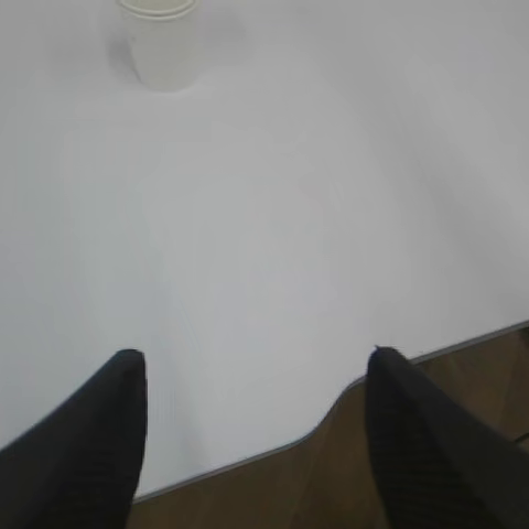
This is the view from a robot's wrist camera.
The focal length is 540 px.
How far do the fingertips need to slide left or right to match up with the matt white paper cup?
Left by 70 millimetres
Approach-axis distance from fingertips to the matt white paper cup, please.
351 millimetres
State the up/down offset of the matt white paper cup from the gripper's pointing line in the end effector's frame.
Up by 80 millimetres
